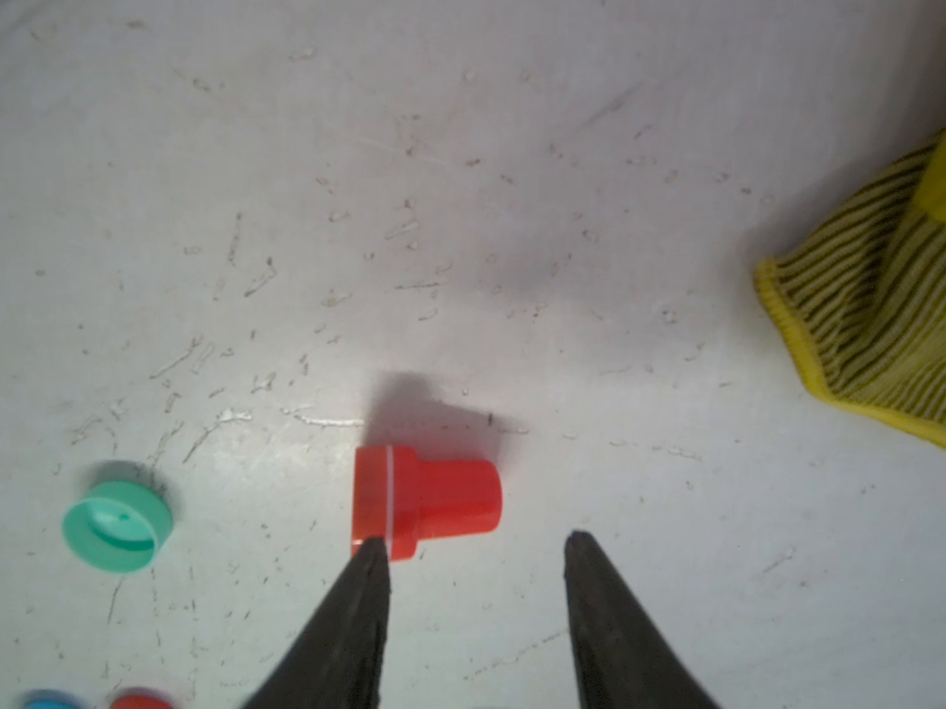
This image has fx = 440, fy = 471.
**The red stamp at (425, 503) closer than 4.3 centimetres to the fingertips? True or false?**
True

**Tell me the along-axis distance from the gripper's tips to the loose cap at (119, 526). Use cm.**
Still 2.8 centimetres.

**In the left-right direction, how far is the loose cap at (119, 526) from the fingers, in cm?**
Looks like 10.9 centimetres to the left.

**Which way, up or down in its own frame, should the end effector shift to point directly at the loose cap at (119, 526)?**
You'd move down.

